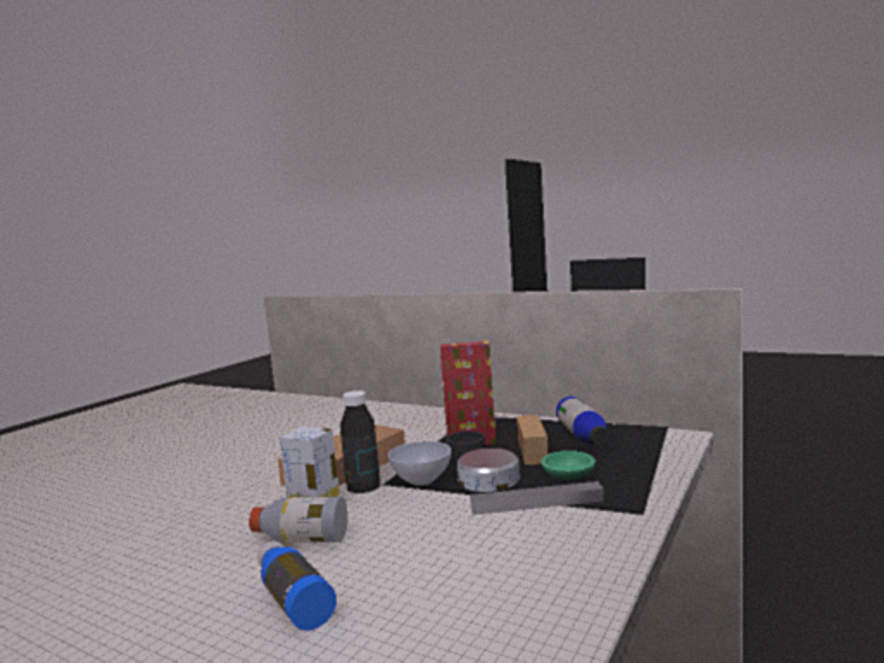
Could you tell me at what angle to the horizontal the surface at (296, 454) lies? 90°
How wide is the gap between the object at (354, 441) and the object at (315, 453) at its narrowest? 0.055 m
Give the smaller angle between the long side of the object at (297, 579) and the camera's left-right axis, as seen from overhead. 56°
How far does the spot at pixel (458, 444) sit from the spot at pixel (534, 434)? 0.117 m
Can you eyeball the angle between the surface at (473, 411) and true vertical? 0°
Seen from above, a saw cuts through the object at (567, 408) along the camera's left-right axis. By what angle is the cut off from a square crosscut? 6°
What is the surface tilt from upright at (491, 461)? 88°
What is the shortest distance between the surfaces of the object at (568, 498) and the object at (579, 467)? 0.039 m
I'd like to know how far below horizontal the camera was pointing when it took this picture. 9°
